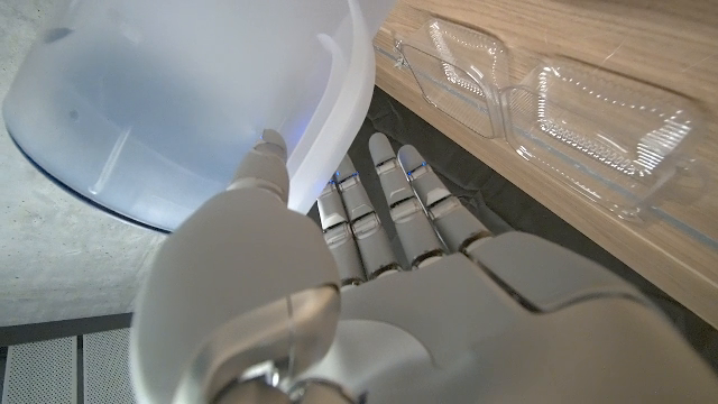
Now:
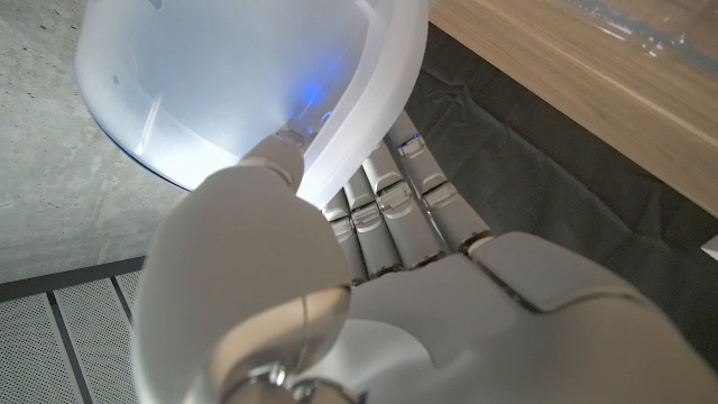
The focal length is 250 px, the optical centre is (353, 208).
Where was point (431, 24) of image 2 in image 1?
[447, 138]
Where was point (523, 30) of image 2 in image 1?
[522, 161]
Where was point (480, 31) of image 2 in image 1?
[488, 153]
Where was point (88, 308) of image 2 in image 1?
[108, 356]
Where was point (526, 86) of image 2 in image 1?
[534, 198]
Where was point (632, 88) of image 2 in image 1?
[622, 222]
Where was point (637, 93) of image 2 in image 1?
[629, 228]
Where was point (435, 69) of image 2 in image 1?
[451, 173]
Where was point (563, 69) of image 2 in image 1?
[562, 194]
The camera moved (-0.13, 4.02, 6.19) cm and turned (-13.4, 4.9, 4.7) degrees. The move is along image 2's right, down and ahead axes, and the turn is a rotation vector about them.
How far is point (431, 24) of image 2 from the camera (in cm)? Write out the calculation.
Same point in image 1: (447, 138)
Lens distortion: small, but non-square pixels can throw off triangulation
Depth by eye ≈ 57.2 cm
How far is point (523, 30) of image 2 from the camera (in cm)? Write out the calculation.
Same point in image 1: (522, 161)
Lens distortion: small, but non-square pixels can throw off triangulation
Depth by eye ≈ 36.7 cm
